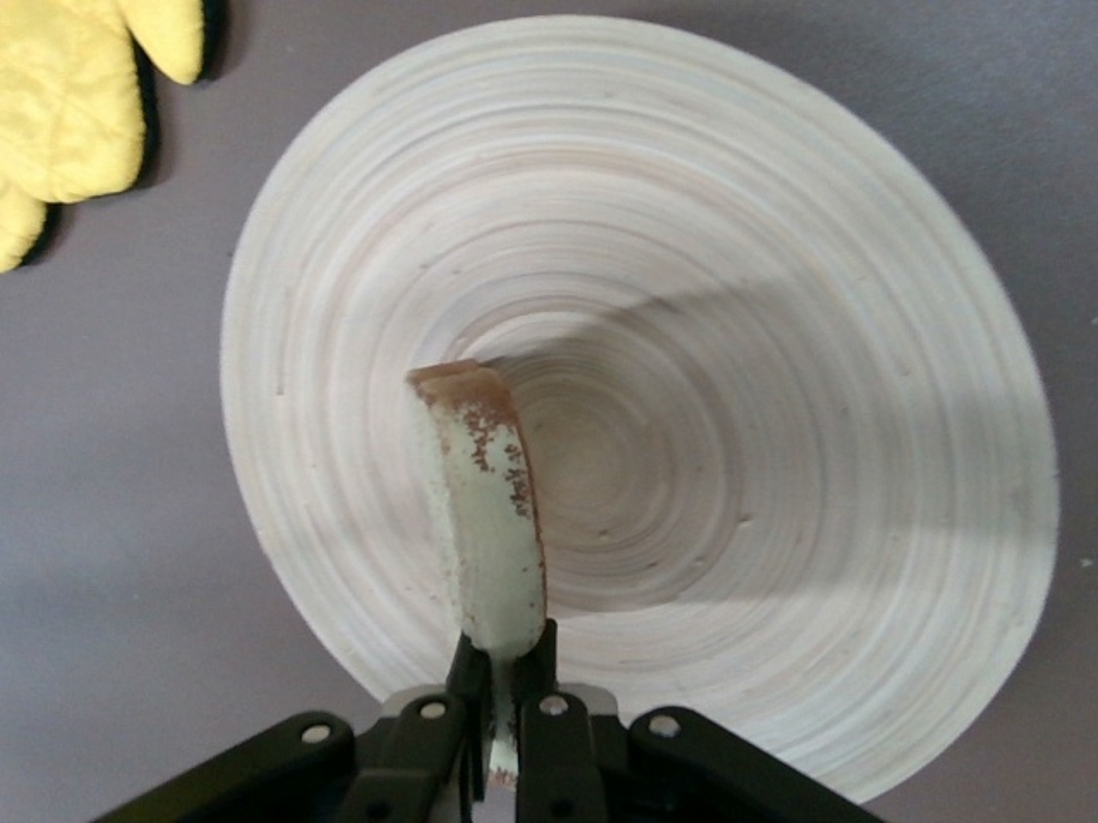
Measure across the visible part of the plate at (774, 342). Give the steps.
True size ≈ 28.8 cm
Edges: (225, 300), (1058, 476)
Apparent size = √((1058 − 225)² + (476 − 300)²) = 851 px
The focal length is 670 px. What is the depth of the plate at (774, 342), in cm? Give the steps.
Depth = focal length × true size ÷ apparent size = 670 × 28.8 ÷ 851 = 22.7 cm
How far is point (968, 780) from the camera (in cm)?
25.9
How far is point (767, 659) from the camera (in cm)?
24.4
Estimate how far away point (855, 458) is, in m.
0.209
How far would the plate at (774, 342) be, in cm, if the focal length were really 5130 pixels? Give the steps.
Depth = focal length × true size ÷ apparent size = 5130 × 28.8 ÷ 851 = 173.6 cm
